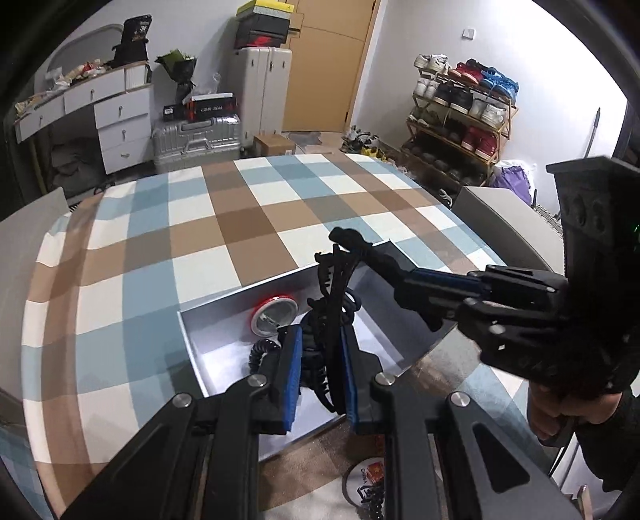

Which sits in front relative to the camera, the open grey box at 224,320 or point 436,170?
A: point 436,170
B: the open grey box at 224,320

B

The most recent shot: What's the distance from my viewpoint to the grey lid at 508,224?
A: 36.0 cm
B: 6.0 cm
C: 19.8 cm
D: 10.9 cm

A

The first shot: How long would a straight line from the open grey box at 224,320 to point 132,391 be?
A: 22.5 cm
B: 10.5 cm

B

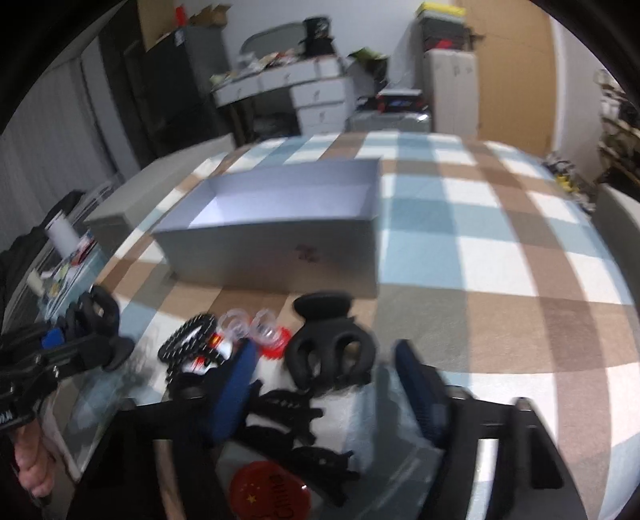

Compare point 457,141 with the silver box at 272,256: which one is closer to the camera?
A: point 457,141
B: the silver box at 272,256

B

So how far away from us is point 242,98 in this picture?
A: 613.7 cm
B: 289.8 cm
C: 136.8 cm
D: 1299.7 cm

C

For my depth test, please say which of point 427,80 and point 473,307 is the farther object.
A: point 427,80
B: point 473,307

A

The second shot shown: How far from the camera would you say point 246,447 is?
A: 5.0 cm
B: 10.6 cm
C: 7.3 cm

B

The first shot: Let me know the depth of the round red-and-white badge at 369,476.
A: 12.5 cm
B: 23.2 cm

A

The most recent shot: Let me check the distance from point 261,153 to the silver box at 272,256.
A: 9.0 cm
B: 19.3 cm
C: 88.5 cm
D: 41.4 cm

D

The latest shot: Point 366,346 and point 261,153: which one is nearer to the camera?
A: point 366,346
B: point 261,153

A

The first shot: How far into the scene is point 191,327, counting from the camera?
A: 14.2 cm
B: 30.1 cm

A

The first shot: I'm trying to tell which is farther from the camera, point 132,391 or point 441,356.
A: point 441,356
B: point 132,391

A

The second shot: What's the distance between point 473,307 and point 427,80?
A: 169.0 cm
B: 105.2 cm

A

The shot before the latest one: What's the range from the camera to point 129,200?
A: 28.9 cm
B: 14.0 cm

A

